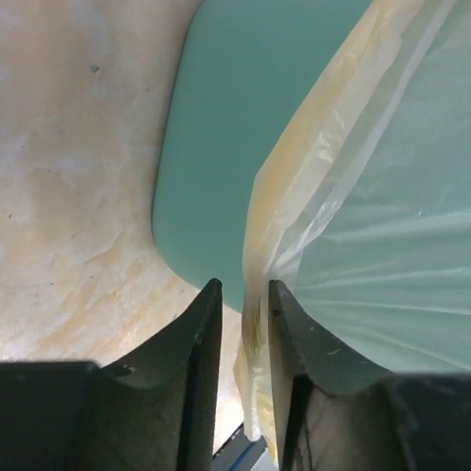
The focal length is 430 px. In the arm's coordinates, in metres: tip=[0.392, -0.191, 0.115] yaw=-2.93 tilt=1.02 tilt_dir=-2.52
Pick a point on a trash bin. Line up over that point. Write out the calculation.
Trash bin: pixel (235, 137)
Where the gripper would land: (69, 218)
Offset right in the picture ≈ 0.064 m
Offset up in the picture ≈ 0.030 m
Picture right, in the arm's axes = (cos(yaw), sin(yaw)) = (cos(-2.93), sin(-2.93)) = (-0.978, -0.210)
Picture up, in the arm's axes = (-sin(yaw), cos(yaw)) = (0.210, -0.978)
Move = offset right × picture right + offset up × picture up = 0.064 × (-0.978, -0.210) + 0.030 × (0.210, -0.978) = (-0.056, -0.043) m
New position = tip + move = (0.392, -0.191) + (-0.056, -0.043) = (0.336, -0.234) m
Distance to move = √((-0.056)² + (-0.043)²) = 0.071 m
Lined up to begin with (within 0.02 m)? 0.071 ≥ 0.02, so no
